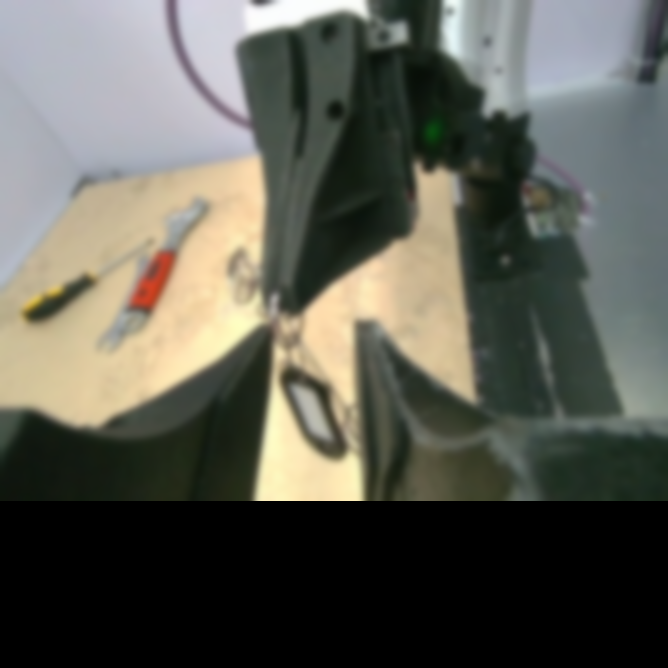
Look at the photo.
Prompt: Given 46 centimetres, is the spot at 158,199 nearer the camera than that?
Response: No.

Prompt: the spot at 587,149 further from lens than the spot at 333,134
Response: Yes.

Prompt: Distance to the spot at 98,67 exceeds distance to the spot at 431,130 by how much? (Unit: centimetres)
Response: About 47.0 centimetres.

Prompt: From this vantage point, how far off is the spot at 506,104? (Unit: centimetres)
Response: About 40.4 centimetres.

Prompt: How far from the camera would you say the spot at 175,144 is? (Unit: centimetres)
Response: About 86.5 centimetres.

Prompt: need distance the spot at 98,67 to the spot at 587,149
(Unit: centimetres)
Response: About 78.0 centimetres.

